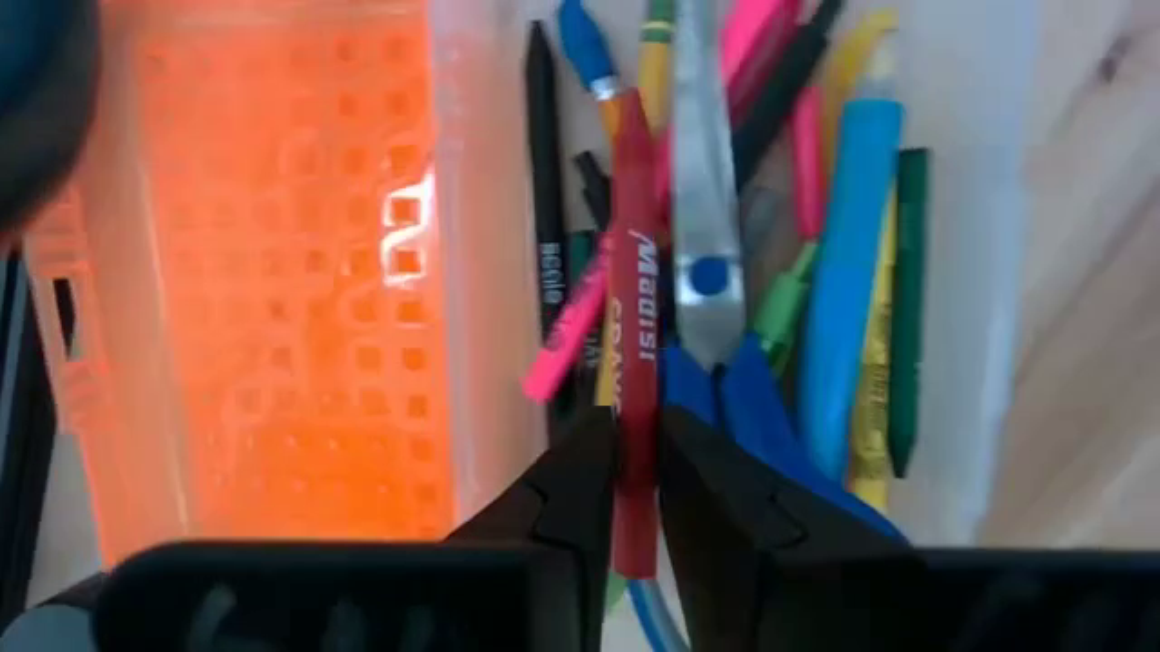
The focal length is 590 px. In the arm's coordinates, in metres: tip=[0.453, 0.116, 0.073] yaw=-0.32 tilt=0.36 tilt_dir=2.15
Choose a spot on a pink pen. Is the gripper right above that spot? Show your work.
Pink pen: pixel (579, 326)
Spot straight below the gripper: (667, 393)
Gap right in the picture ≈ -0.024 m
Gap up in the picture ≈ 0.015 m
Picture right, in the arm's axes = (cos(yaw), sin(yaw)) = (cos(-0.32), sin(-0.32)) = (0.949, -0.315)
Picture up, in the arm's axes = (-sin(yaw), cos(yaw)) = (0.315, 0.949)
Move = gap right × picture right + gap up × picture up = -0.024 × (0.949, -0.315) + 0.015 × (0.315, 0.949) = (-0.018, 0.022) m
Target = tip + move = (0.453, 0.116) + (-0.018, 0.022) = (0.435, 0.138) m
Distance to move = √((-0.018)² + 0.022²) = 0.028 m
Lined up (within 0.02 m)? 0.028 ≥ 0.02, so no
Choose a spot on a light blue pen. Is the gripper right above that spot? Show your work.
Light blue pen: pixel (841, 270)
Spot straight below the gripper: (667, 393)
Gap right in the picture ≈ 0.039 m
Gap up in the picture ≈ 0.030 m
Picture right, in the arm's axes = (cos(yaw), sin(yaw)) = (cos(-0.32), sin(-0.32)) = (0.949, -0.315)
Picture up, in the arm's axes = (-sin(yaw), cos(yaw)) = (0.315, 0.949)
Move = gap right × picture right + gap up × picture up = 0.039 × (0.949, -0.315) + 0.030 × (0.315, 0.949) = (0.046, 0.016) m
Target = tip + move = (0.453, 0.116) + (0.046, 0.016) = (0.499, 0.132) m
Distance to move = √(0.046² + 0.016²) = 0.049 m
Lined up (within 0.02 m)? 0.049 ≥ 0.02, so no
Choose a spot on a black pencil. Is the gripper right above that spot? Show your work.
Black pencil: pixel (544, 182)
Spot straight below the gripper: (667, 393)
Gap right in the picture ≈ -0.037 m
Gap up in the picture ≈ 0.053 m
Picture right, in the arm's axes = (cos(yaw), sin(yaw)) = (cos(-0.32), sin(-0.32)) = (0.949, -0.315)
Picture up, in the arm's axes = (-sin(yaw), cos(yaw)) = (0.315, 0.949)
Move = gap right × picture right + gap up × picture up = -0.037 × (0.949, -0.315) + 0.053 × (0.315, 0.949) = (-0.018, 0.062) m
Target = tip + move = (0.453, 0.116) + (-0.018, 0.062) = (0.435, 0.178) m
Distance to move = √((-0.018)² + 0.062²) = 0.065 m
Lined up (within 0.02 m)? 0.065 ≥ 0.02, so no
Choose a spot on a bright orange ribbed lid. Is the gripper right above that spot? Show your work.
Bright orange ribbed lid: pixel (290, 270)
Spot straight below the gripper: (667, 393)
Gap right in the picture ≈ -0.140 m
Gap up in the picture ≈ 0.029 m
Picture right, in the arm's axes = (cos(yaw), sin(yaw)) = (cos(-0.32), sin(-0.32)) = (0.949, -0.315)
Picture up, in the arm's axes = (-sin(yaw), cos(yaw)) = (0.315, 0.949)
Move = gap right × picture right + gap up × picture up = -0.140 × (0.949, -0.315) + 0.029 × (0.315, 0.949) = (-0.124, 0.072) m
Target = tip + move = (0.453, 0.116) + (-0.124, 0.072) = (0.329, 0.188) m
Distance to move = √((-0.124)² + 0.072²) = 0.143 m
Lined up (within 0.02 m)? 0.143 ≥ 0.02, so no
